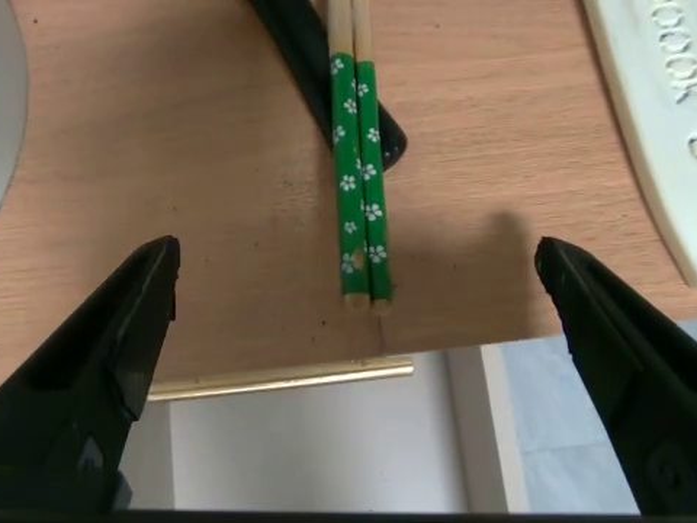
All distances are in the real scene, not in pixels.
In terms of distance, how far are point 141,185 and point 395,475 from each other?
462mm

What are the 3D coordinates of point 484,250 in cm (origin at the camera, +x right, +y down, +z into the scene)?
(4.2, -0.3, 14.8)

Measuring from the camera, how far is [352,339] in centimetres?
14.2

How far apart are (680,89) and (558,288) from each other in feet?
0.288

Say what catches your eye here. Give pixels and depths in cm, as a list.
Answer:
- white knife [677,131]: 14.9 cm
- wooden countertop [154,189]: 15.0 cm
- black utensil handle [315,58]: 15.3 cm

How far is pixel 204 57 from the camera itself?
161mm

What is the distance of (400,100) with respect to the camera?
0.526 ft

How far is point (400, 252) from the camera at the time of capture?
14.8 cm

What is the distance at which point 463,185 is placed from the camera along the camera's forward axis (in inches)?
6.04

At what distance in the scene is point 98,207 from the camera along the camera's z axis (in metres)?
0.148

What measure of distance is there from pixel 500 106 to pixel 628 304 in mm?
86

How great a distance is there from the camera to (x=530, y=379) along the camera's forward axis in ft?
2.897

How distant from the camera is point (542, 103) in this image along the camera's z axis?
158mm

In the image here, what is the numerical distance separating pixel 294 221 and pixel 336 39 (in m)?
0.061

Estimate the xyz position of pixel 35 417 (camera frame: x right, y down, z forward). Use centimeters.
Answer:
(-4.6, 2.3, 6.7)
